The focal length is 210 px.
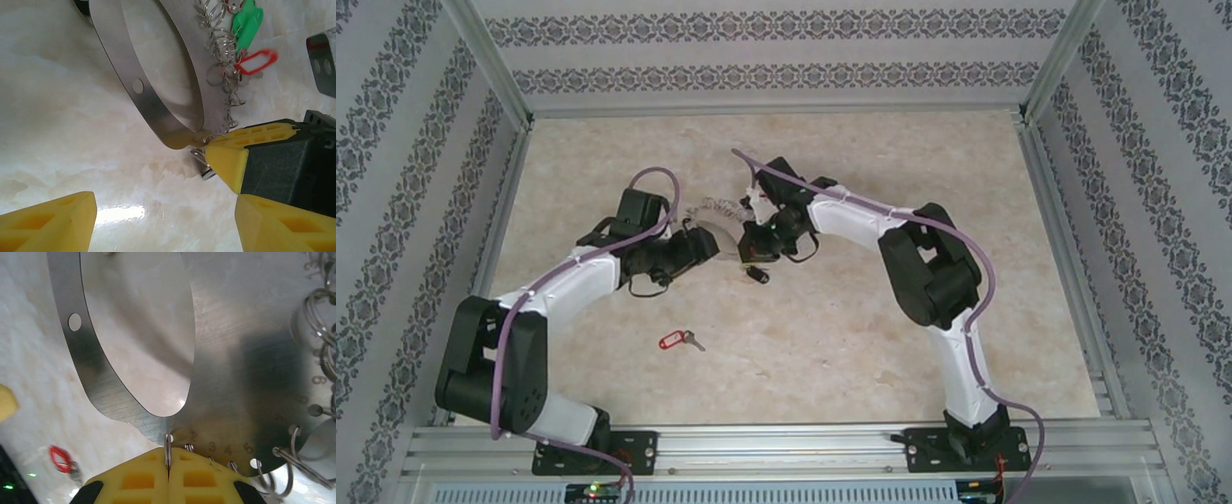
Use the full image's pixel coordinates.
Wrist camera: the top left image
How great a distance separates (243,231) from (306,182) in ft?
0.215

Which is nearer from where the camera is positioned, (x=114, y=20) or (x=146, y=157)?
(x=114, y=20)

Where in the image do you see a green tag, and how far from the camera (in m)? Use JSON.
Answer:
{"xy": [247, 24], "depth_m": 0.210}

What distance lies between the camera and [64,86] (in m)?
0.128

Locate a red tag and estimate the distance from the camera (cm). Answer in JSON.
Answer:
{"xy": [257, 58], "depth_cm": 23.8}

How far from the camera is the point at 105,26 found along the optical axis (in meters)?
0.128

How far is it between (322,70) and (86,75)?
0.503 feet

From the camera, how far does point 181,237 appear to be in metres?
0.209

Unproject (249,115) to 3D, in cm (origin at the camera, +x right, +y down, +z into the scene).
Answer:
(10.1, -1.5, 24.5)

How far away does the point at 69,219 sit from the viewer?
70mm

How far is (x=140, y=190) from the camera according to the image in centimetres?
17.2

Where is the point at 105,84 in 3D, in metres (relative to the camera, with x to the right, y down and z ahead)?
(-0.040, -0.030, 0.142)

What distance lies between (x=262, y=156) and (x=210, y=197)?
0.384 feet

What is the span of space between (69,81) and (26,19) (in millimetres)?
39

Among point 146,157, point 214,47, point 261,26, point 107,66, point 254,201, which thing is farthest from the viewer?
point 261,26

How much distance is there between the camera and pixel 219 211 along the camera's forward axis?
24.0cm

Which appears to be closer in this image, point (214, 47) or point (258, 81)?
point (214, 47)

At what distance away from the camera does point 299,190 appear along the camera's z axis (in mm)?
125

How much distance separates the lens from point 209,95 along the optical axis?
0.201 meters
